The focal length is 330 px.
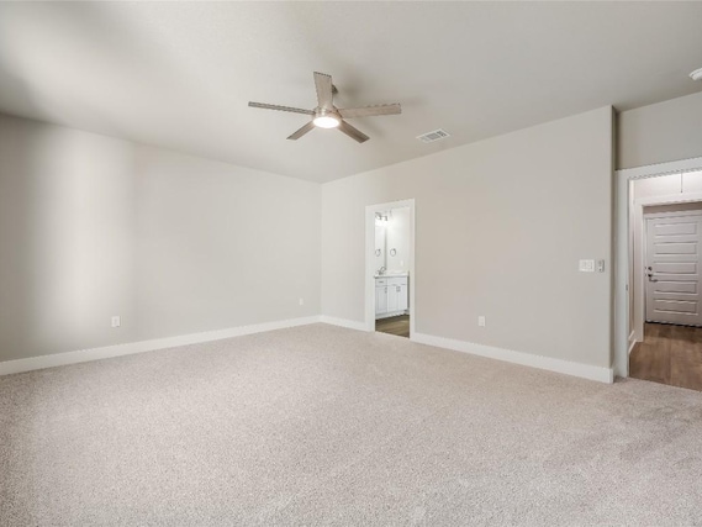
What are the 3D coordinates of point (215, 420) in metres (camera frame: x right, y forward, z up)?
(-1.01, 2.51, -1.17)

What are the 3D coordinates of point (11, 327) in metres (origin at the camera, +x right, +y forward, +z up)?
(-3.63, 3.63, -0.68)

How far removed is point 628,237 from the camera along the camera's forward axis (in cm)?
345

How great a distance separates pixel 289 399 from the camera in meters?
2.88

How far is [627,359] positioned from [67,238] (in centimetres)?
631

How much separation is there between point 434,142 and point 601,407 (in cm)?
332

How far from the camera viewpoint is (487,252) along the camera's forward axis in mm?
4210

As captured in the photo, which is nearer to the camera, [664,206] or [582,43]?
[582,43]

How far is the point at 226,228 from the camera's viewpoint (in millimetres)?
5258

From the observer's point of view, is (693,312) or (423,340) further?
(693,312)

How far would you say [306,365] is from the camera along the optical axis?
12.5ft

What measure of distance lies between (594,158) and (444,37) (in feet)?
7.22

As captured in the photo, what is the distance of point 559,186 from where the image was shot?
362cm

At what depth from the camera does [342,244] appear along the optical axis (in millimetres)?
6217

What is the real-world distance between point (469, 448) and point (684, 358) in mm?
3913

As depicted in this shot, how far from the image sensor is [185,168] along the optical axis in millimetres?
4822

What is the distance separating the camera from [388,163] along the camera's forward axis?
208 inches

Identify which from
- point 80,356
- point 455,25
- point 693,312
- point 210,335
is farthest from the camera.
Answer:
point 693,312

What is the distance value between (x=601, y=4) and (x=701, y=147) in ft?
6.82

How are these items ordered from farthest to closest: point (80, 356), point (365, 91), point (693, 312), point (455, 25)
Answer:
1. point (693, 312)
2. point (80, 356)
3. point (365, 91)
4. point (455, 25)

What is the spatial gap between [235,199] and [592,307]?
4.98m

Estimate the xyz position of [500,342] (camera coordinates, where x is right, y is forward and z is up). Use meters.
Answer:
(1.84, 4.07, -0.97)

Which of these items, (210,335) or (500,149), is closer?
(500,149)
